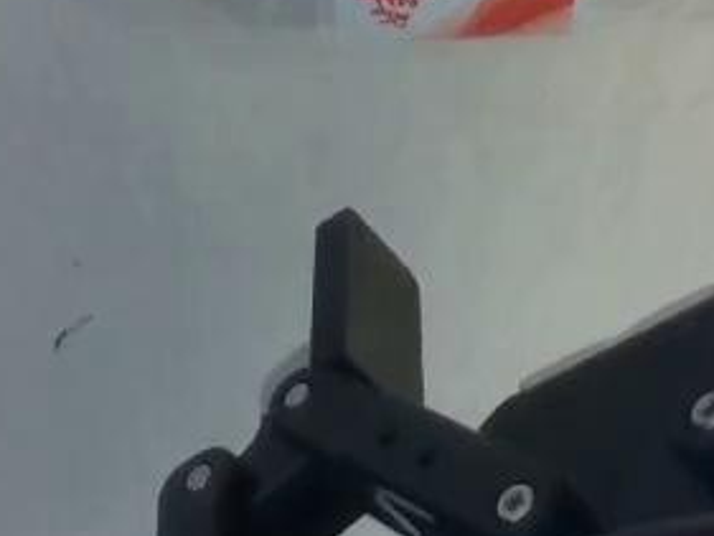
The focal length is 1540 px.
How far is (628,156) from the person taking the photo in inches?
15.54

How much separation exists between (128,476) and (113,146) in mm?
124

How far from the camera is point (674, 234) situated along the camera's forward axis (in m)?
0.412

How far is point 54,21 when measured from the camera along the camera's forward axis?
364mm

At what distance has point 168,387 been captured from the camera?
446mm

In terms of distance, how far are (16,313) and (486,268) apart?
0.129 m

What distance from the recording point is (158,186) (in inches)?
15.64

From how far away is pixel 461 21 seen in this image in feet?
0.982

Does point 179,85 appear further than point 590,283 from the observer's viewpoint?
No

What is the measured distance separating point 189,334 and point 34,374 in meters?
0.047

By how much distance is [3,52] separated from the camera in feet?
1.214

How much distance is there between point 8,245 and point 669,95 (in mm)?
174

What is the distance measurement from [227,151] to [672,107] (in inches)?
4.41

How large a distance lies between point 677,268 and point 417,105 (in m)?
0.091

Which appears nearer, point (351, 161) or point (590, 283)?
point (351, 161)

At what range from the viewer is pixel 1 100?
14.91 inches

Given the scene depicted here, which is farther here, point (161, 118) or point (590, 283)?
point (590, 283)

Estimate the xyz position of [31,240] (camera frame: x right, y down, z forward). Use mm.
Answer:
(-85, -7, 408)

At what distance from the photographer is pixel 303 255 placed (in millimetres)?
414

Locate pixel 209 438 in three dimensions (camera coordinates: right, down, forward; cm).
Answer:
(-4.4, 5.1, 46.0)

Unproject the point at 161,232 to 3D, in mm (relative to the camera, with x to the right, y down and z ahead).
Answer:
(-51, -9, 407)
